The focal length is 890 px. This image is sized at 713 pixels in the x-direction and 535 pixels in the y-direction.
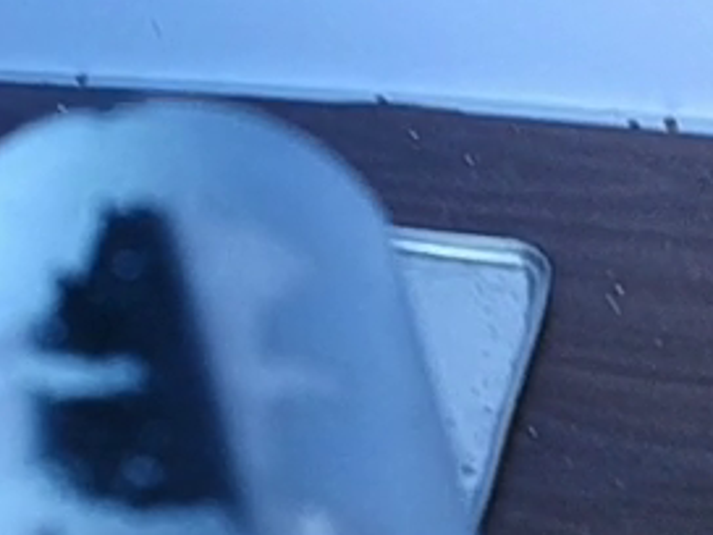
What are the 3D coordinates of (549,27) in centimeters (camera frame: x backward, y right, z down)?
(-55.9, 12.8, -15.5)

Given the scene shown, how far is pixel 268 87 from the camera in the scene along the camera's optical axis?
65.7 cm

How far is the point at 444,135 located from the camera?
1.914ft

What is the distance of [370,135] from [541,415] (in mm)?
248

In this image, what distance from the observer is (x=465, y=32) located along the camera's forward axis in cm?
58.2

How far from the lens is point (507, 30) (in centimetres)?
57.1

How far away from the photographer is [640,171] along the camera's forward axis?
21.01 inches

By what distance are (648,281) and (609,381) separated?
7.1 cm

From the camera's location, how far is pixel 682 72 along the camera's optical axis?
0.549 meters

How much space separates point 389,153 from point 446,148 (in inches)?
1.50

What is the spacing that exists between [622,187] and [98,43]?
43.2 cm

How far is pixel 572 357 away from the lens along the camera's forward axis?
0.445 m

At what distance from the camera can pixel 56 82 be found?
0.720m

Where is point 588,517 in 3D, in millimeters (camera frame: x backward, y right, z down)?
(-383, 105, 113)

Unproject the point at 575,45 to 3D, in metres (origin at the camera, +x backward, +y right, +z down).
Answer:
(-0.563, 0.146, -0.143)

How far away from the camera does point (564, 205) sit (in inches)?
20.52
